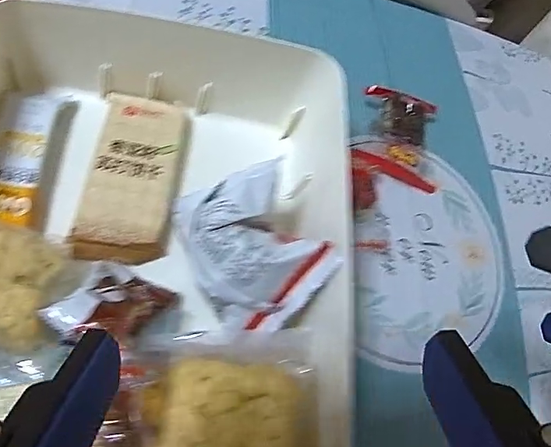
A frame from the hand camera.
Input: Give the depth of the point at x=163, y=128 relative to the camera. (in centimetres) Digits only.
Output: 33.0
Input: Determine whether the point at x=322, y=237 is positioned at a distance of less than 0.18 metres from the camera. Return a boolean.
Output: false
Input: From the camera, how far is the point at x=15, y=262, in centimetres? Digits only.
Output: 24.0
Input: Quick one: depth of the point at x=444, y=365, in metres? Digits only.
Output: 0.100
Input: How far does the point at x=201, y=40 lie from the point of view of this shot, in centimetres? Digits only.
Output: 29.8
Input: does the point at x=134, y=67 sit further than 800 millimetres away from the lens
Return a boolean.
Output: false
